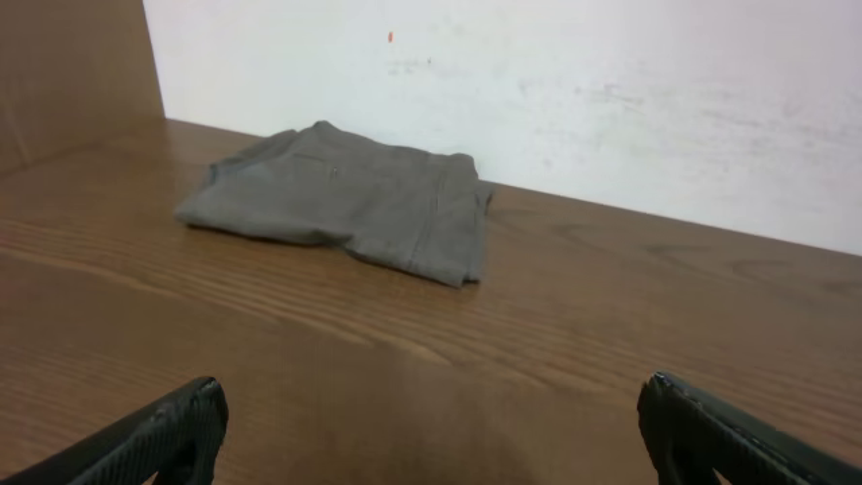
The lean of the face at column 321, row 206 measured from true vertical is 81°.
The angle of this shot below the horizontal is 32°.
